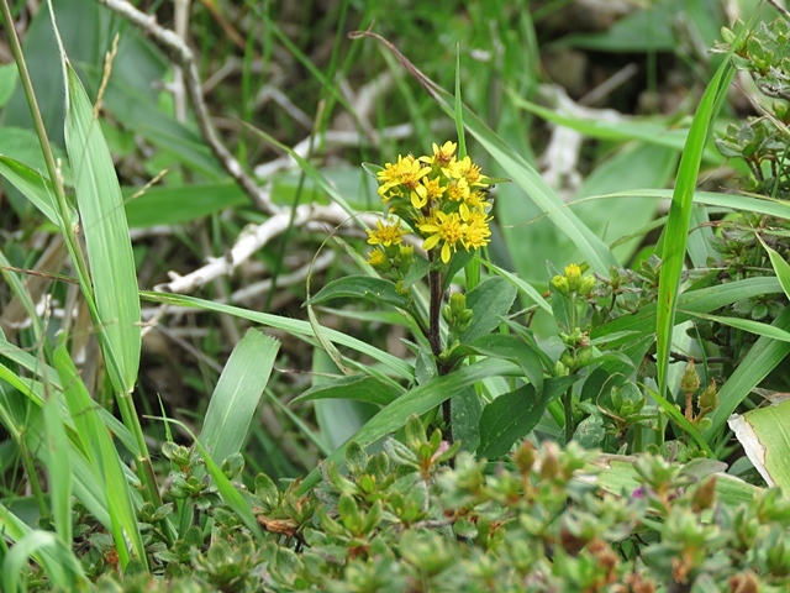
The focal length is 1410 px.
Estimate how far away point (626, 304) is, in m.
0.542
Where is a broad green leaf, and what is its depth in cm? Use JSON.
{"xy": [681, 213], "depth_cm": 50.7}
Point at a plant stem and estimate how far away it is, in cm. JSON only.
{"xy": [438, 341], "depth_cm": 49.6}
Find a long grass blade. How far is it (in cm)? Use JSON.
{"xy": [238, 394], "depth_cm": 53.9}
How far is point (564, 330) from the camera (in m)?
0.505
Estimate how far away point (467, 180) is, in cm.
47.7
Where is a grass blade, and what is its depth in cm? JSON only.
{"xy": [105, 236], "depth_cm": 52.3}
